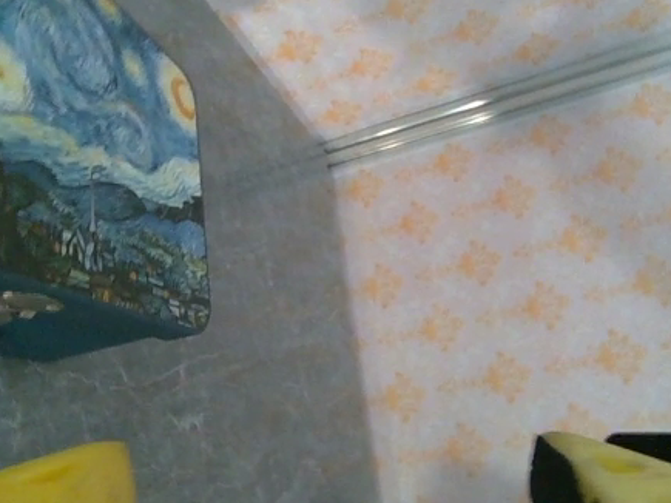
The spot at pixel (36, 491) is how far from the camera? Report lengths in centimetres. Answer in JSON. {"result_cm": 7.4}
Depth estimate for the spot at pixel (256, 428), please. Report lengths in centimetres. Answer in JSON. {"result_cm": 42.9}
Could you check which is nearer to the camera, the spot at pixel (130, 118) or the spot at pixel (446, 256)? Answer in JSON. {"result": "spot at pixel (130, 118)"}
Which is closer to the camera if you compare the spot at pixel (65, 30) and the spot at pixel (156, 363)? Answer in JSON. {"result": "spot at pixel (65, 30)"}
I'm wondering how far the spot at pixel (256, 428) is from the spot at pixel (446, 256). Report lengths in centimetres. Answer in JSON. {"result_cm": 40.7}
How far is the spot at pixel (65, 30) to the spot at pixel (372, 411)? Report lengths in centimetres. Answer in JSON. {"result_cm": 60.6}
distance the spot at pixel (156, 363) and the spot at pixel (36, 491)
Report lengths in centimetres. Answer in JSON. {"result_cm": 27.0}
